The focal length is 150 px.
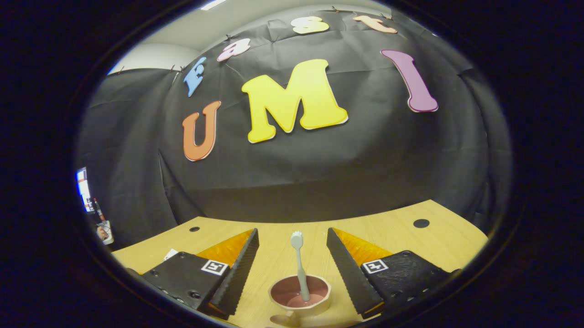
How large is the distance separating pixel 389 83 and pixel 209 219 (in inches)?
37.51

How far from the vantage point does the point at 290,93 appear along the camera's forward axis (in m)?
0.43

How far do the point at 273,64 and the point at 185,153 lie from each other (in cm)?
63.8

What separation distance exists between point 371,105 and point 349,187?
11.65 inches

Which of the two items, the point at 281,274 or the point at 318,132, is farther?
the point at 318,132

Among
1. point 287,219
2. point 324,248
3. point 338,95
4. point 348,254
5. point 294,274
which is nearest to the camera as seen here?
point 348,254

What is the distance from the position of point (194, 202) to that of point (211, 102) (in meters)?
0.57

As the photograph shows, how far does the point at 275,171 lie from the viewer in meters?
0.48

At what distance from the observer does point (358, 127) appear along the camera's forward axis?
382 mm

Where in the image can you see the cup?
[299, 296]

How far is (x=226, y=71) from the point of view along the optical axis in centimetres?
51.8

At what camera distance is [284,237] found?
1.301 ft

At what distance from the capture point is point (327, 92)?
0.40m

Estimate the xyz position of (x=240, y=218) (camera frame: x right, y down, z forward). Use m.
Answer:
(-0.216, 0.238, 0.539)

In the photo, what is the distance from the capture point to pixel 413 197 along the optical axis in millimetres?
359

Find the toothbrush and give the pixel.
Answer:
(299, 264)

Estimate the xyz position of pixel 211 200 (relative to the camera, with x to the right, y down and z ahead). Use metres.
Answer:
(-0.365, 0.164, 0.565)

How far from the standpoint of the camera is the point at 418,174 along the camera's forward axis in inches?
13.34

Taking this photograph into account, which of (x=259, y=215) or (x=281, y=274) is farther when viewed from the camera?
(x=259, y=215)
